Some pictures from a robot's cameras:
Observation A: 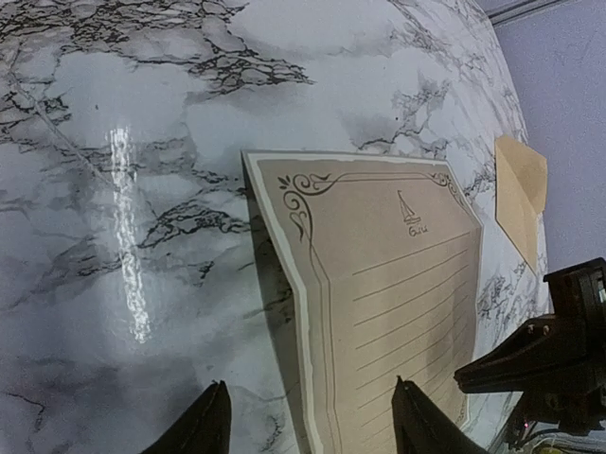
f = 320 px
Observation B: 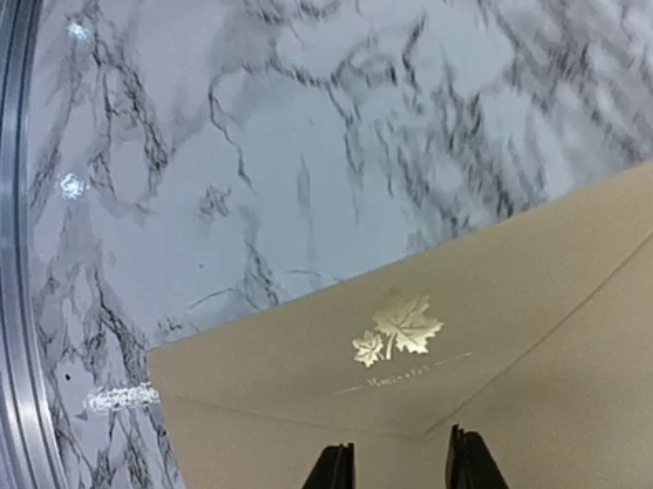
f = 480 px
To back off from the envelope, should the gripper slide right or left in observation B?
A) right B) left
B) left
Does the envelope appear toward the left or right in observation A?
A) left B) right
B) right
